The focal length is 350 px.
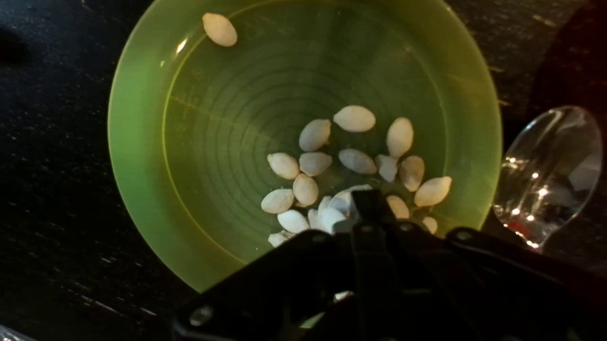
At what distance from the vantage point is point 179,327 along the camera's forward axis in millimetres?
81

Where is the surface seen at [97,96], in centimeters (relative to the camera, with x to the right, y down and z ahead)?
(-11.6, -4.3, 19.5)

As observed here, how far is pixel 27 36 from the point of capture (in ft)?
0.628

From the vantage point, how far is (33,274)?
240 millimetres

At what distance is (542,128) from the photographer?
0.466ft

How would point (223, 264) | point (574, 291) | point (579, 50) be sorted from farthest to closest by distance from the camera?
point (223, 264)
point (579, 50)
point (574, 291)

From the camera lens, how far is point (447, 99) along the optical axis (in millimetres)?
164

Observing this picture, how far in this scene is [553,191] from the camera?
6.07 inches

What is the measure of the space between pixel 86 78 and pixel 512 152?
22.0 cm

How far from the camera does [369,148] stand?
175mm

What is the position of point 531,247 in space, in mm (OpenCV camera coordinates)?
(115, 38, 177)

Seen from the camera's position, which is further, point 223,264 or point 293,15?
point 223,264

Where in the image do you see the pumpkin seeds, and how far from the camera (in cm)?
(357,162), 17.4 cm

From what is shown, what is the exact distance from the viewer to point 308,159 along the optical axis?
0.585 feet

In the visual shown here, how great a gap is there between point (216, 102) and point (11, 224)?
17.3cm

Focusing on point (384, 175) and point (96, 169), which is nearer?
point (384, 175)

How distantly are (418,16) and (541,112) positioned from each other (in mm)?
73

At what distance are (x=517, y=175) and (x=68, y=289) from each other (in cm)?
28.2
